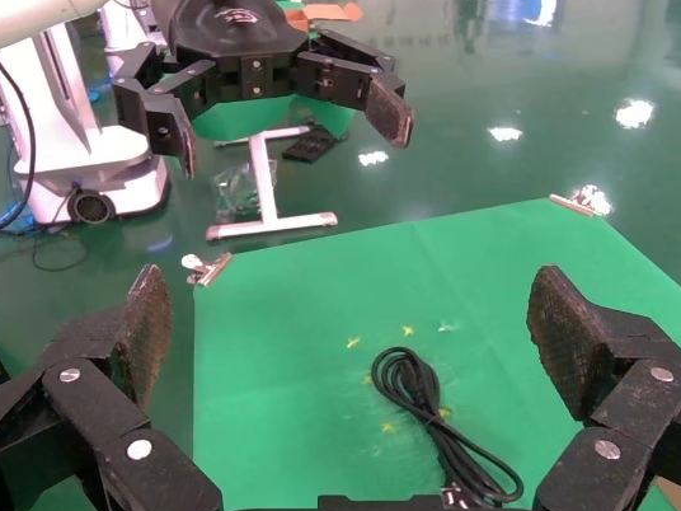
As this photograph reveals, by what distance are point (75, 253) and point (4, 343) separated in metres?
0.525

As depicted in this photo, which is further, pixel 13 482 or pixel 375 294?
pixel 375 294

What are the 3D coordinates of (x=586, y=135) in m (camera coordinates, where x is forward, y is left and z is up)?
(2.519, -1.095, 0.537)

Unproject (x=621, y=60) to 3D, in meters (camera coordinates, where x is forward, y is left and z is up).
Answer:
(3.072, -1.531, 1.065)

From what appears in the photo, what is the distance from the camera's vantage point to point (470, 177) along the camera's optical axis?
238.1 cm

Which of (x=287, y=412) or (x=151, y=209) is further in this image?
(x=151, y=209)

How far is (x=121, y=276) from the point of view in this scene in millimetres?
2150

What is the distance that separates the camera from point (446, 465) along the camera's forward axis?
0.530 m

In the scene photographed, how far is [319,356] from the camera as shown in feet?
2.121

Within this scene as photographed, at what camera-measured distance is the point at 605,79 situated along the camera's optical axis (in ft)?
9.570

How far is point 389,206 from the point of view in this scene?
2.292 metres

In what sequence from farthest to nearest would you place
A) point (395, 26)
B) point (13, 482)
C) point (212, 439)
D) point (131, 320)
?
point (395, 26)
point (212, 439)
point (131, 320)
point (13, 482)

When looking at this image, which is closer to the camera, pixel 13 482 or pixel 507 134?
pixel 13 482

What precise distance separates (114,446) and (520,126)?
2.789 meters

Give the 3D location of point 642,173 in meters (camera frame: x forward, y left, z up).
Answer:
(2.254, -1.198, 0.327)

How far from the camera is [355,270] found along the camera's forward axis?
0.778 metres

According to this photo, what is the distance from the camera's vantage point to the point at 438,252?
0.808 meters

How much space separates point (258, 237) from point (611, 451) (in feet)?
7.314

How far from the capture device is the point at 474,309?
70.9 centimetres

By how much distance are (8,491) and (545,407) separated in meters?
0.574

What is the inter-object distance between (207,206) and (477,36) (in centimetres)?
214.4

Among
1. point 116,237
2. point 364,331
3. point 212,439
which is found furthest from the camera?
point 116,237

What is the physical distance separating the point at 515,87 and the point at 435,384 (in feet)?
8.862
